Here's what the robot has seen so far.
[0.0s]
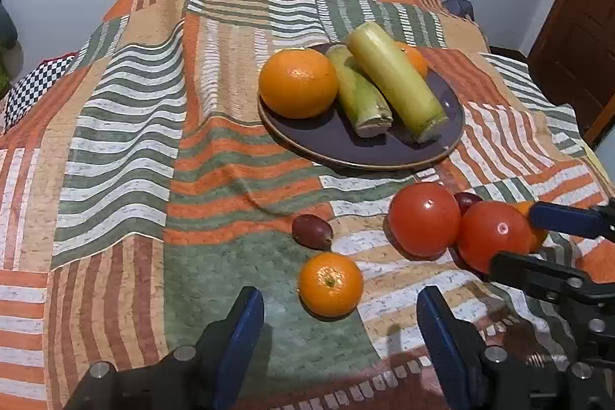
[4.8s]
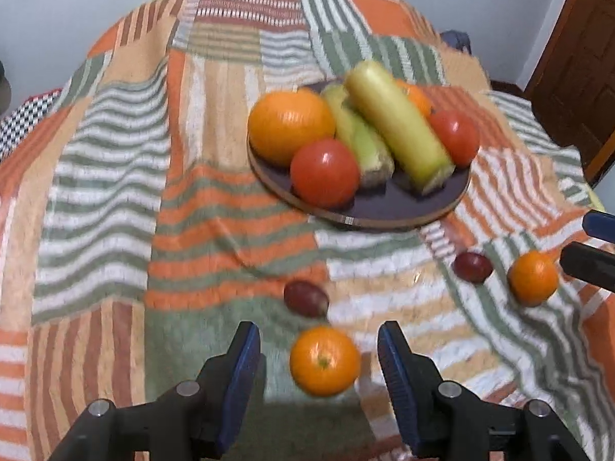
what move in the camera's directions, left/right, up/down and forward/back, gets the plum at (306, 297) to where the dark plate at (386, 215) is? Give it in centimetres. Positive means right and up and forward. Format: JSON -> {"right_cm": 5.3, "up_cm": 4.9, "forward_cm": 4.7}
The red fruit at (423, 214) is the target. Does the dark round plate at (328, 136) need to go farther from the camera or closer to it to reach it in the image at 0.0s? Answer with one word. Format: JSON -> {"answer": "closer"}
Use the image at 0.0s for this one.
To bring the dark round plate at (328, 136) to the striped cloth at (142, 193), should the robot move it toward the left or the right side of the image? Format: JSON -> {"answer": "left"}
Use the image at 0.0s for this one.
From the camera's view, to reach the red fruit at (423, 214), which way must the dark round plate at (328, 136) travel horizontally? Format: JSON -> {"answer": "right"}
